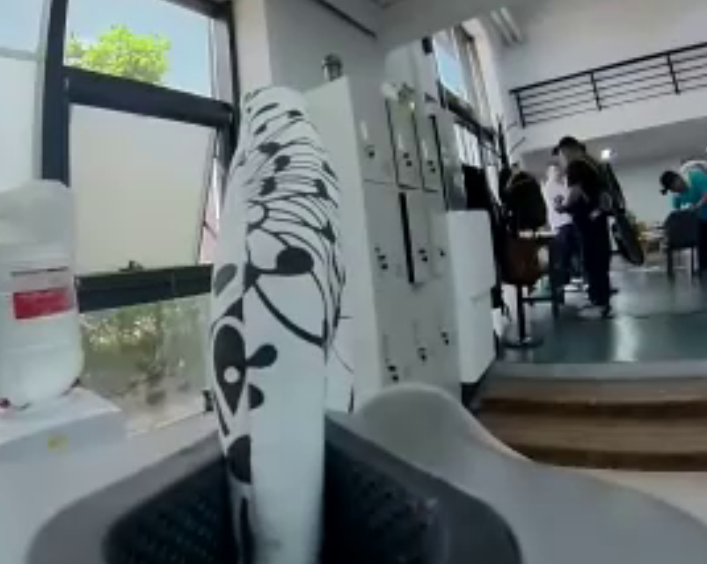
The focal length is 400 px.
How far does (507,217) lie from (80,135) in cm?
271.4

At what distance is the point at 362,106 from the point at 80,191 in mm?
1189

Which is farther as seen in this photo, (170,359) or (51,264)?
(170,359)

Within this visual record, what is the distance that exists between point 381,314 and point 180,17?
5.724ft

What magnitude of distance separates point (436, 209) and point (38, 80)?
1.91m

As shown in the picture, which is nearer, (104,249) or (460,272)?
(104,249)

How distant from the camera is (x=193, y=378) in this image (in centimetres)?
181.6

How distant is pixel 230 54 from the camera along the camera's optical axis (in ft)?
5.77

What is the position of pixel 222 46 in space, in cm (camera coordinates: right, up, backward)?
(-66.2, 122.3, -176.2)

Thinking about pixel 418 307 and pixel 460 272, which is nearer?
pixel 418 307

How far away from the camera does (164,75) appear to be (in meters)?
1.57

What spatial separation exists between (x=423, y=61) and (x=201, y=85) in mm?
2333

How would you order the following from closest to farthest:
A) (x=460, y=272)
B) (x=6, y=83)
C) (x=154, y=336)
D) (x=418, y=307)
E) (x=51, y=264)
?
(x=51, y=264), (x=6, y=83), (x=154, y=336), (x=418, y=307), (x=460, y=272)

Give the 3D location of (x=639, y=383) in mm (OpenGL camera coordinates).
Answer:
(1623, -613, -2086)

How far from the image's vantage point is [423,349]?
186.1cm

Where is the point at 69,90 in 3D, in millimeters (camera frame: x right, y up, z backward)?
(-1041, 684, -1130)

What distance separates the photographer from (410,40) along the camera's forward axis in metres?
2.48

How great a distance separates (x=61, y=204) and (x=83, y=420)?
18.70 inches

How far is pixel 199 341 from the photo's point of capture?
72.22 inches

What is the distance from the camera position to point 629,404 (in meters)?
1.92

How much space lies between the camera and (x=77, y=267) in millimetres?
1308

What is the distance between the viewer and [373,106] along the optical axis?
161.5 centimetres

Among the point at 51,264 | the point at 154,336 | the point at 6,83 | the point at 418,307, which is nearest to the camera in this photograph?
the point at 51,264
